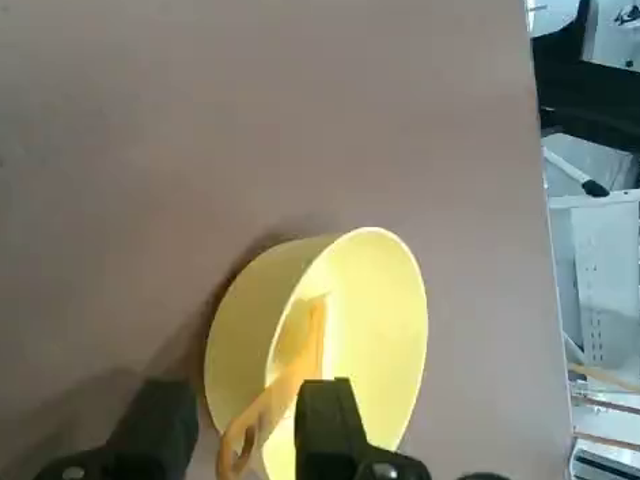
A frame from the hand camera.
Compare the depth of the yellow bowl at (x=387, y=314) and point (x=163, y=214). Which is farther?
=> Farther: the yellow bowl at (x=387, y=314)
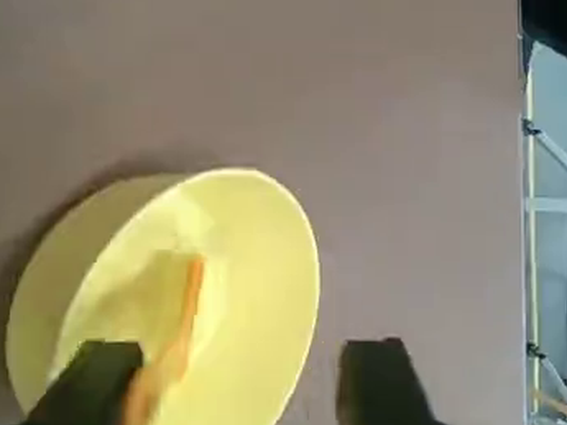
Compare the depth of point (x=114, y=356) and point (x=276, y=248). Which is farther?
=> Farther: point (x=276, y=248)
